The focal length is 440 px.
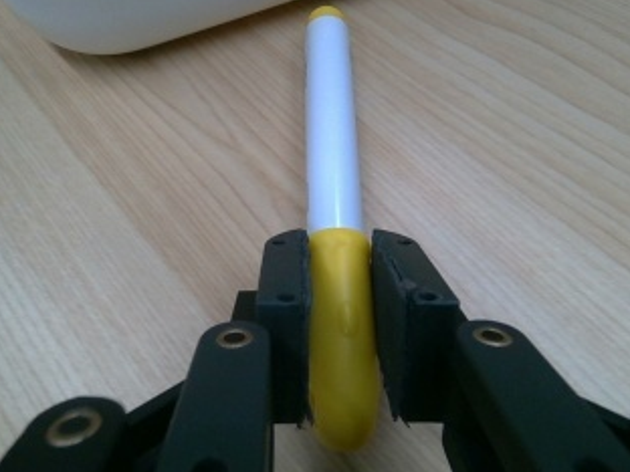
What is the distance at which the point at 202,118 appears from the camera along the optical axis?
140mm

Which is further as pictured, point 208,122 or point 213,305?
point 208,122

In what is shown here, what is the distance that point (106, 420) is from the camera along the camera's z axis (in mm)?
55

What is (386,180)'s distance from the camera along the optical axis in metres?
0.132

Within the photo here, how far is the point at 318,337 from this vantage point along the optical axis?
0.083 metres

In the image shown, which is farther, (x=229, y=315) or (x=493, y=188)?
(x=493, y=188)

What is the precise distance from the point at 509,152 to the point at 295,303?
10.1 centimetres

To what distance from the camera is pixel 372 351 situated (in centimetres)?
8.2

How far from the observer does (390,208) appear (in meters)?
0.127

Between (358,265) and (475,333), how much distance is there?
28 mm

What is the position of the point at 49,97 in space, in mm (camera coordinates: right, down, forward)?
(-88, -46, 141)

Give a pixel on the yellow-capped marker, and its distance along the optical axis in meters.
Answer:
(334, 174), 0.101 meters

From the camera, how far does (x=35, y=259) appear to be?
0.376 ft

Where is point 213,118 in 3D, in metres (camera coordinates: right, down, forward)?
(-0.033, -0.038, 0.140)

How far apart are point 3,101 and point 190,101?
2.43 inches

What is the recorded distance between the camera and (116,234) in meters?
0.119

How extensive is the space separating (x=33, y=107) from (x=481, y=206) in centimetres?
14.4
